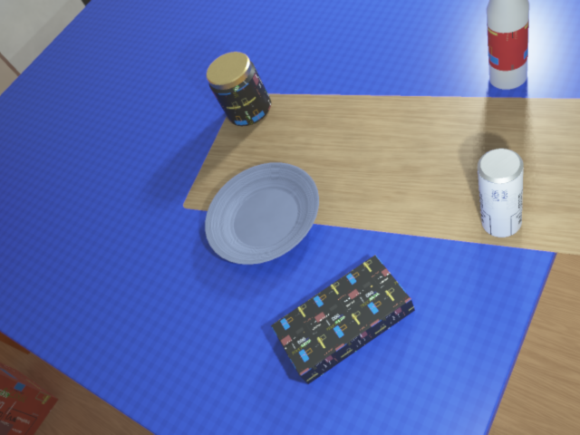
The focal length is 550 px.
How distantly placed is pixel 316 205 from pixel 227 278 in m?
0.179

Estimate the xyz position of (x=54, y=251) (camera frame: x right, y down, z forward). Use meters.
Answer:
(-0.428, 0.062, 1.022)

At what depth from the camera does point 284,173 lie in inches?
36.32

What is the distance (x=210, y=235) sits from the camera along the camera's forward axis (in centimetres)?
89.3

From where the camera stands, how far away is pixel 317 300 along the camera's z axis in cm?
74.7

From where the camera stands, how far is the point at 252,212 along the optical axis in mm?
915

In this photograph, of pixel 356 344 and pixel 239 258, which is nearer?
pixel 356 344

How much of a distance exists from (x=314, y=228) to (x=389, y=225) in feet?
0.384

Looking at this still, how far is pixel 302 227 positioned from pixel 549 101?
43.6 centimetres

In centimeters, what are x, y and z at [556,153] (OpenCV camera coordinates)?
(39.1, -9.4, 79.4)

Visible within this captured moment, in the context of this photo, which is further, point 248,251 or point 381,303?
point 248,251

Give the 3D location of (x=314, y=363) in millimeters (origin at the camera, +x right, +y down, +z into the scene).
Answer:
(32, 186, 699)

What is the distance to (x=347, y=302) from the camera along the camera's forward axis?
731mm

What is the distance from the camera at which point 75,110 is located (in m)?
1.251

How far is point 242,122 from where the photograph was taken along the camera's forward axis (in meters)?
1.027

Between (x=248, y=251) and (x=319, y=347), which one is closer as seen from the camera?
(x=319, y=347)

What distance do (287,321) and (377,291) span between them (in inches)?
5.02

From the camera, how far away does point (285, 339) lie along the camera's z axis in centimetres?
73.1

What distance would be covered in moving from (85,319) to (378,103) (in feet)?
2.007

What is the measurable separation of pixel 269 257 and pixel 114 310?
277mm

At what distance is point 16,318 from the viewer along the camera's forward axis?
0.961m
